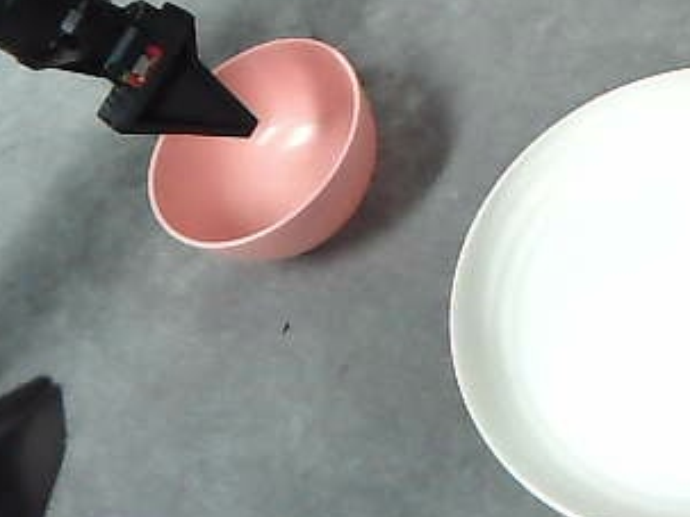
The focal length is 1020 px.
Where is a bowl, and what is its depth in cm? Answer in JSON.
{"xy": [272, 192], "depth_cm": 53.6}
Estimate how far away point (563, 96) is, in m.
0.499
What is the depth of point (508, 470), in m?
0.390
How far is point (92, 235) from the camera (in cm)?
58.5
